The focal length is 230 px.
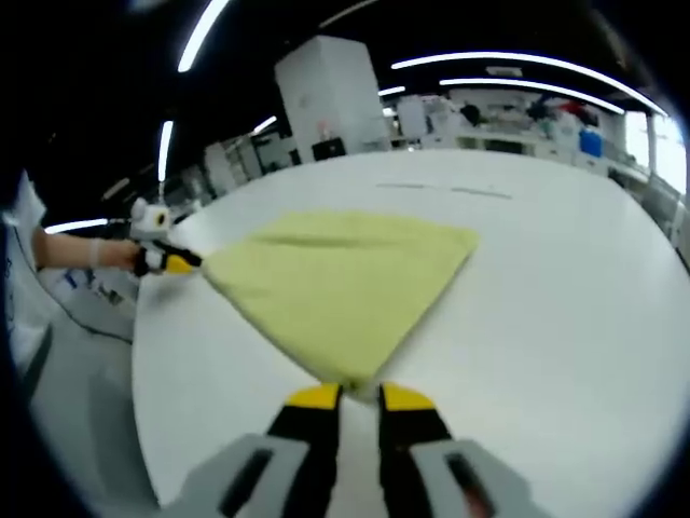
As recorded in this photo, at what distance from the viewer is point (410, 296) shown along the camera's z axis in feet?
0.564

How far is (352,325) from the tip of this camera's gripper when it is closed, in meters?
0.045

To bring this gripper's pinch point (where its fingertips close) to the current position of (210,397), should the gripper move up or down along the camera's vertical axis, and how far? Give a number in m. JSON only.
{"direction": "down", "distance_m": 0.038}

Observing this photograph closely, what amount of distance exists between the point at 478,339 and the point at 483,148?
3213 mm

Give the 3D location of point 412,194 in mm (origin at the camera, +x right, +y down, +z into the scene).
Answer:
(104, -154, 385)

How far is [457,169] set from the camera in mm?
493

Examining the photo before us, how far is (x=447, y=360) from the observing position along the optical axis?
126mm

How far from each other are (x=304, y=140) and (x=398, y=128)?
133.2 cm

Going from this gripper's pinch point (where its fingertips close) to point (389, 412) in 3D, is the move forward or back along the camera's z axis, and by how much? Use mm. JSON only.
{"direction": "back", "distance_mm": 46}

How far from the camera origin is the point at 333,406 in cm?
8.8

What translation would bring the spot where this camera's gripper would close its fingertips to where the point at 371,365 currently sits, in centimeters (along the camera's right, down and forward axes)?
(-0.2, -0.2, 0.4)

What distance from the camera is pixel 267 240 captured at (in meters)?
0.346

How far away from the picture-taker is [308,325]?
17.5cm

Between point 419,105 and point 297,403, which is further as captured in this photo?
point 419,105

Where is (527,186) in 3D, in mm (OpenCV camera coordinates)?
(354, -192, 336)

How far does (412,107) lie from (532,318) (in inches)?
99.25

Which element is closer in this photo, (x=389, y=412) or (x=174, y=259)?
(x=389, y=412)

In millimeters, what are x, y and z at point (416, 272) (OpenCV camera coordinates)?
(54, -6, 194)

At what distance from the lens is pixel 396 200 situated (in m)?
0.375

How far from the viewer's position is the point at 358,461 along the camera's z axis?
89mm

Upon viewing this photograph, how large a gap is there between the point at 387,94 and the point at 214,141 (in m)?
4.583

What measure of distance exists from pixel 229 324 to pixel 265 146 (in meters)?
6.274

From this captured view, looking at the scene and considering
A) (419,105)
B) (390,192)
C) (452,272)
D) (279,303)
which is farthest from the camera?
(419,105)

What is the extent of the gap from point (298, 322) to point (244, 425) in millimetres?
95

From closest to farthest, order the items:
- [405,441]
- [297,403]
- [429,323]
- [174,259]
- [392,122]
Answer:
[405,441]
[297,403]
[429,323]
[174,259]
[392,122]

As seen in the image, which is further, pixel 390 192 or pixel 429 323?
pixel 390 192

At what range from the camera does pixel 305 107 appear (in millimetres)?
2309
